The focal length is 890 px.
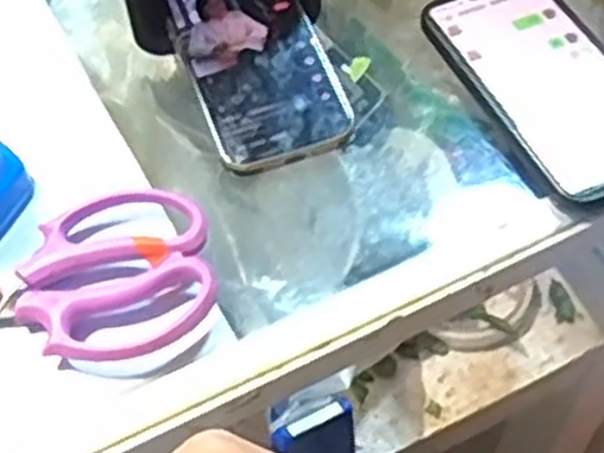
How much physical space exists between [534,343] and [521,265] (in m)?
0.172

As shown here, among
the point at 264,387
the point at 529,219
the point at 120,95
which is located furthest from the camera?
the point at 120,95

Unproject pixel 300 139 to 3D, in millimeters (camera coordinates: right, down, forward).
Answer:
(-1, -44, 460)

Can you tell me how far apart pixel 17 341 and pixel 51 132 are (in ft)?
0.443

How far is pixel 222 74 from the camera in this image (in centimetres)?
48.0

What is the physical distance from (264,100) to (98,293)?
0.139 metres

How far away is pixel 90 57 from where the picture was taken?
568mm

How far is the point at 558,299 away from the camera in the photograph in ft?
1.958

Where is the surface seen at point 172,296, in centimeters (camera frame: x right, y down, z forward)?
(-6.2, 3.4, 42.1)

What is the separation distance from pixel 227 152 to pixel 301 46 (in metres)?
0.077

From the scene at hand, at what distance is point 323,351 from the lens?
404mm

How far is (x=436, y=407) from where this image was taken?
554 millimetres

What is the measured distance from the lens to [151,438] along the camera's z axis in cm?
38.4

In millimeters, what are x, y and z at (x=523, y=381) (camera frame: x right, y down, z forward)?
(140, 98, 566)

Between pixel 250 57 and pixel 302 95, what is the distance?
0.126ft

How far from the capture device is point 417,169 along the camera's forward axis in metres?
0.559

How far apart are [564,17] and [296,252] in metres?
0.196

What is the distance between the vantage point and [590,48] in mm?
487

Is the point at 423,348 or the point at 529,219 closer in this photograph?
the point at 529,219

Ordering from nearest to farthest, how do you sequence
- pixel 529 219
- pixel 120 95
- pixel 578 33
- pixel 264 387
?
1. pixel 264 387
2. pixel 529 219
3. pixel 578 33
4. pixel 120 95

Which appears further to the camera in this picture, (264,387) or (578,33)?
(578,33)

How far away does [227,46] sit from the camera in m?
0.489

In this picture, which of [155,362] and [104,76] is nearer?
[155,362]
